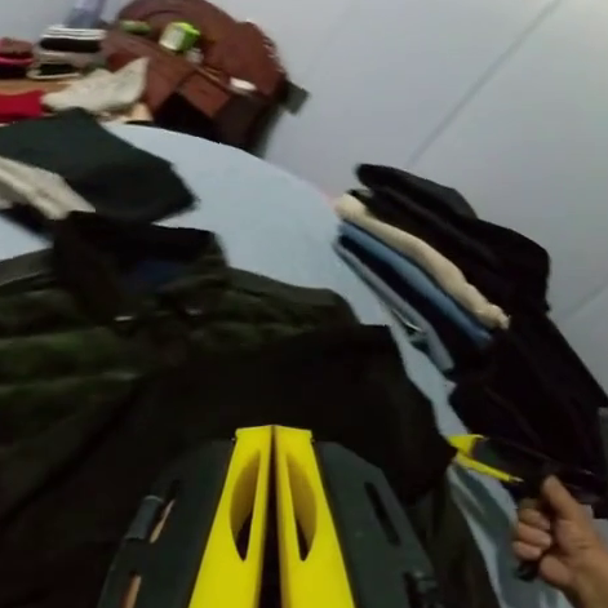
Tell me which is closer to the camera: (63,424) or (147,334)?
(63,424)

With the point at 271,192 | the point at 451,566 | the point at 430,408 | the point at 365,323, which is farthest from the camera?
the point at 271,192

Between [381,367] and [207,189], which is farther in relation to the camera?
[207,189]

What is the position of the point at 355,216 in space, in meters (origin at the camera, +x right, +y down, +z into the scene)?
(0.084, -0.147, 0.612)

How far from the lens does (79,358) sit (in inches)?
9.11

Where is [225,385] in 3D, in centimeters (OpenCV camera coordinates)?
(-6.4, 6.4, 28.6)

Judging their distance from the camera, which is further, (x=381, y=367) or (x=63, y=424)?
(x=381, y=367)

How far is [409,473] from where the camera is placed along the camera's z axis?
317 mm

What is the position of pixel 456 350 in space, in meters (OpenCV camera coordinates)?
(0.236, 0.060, 0.544)

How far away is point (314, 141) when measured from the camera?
112.9cm

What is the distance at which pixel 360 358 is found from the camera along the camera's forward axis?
16.11 inches

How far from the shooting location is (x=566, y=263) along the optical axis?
2.263 feet

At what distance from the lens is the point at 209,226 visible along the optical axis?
0.49m

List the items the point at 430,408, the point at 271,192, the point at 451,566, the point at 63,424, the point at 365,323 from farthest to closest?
the point at 271,192, the point at 365,323, the point at 430,408, the point at 451,566, the point at 63,424

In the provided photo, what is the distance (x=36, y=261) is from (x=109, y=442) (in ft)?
0.60

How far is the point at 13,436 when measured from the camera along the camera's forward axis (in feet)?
0.54

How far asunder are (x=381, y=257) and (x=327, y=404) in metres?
0.34

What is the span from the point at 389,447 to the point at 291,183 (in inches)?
24.17

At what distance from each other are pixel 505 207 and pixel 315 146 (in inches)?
23.04

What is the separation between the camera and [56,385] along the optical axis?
0.678ft

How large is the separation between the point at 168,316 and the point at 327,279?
0.29 metres

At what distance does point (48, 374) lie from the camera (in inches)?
8.25

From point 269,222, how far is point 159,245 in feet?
0.83
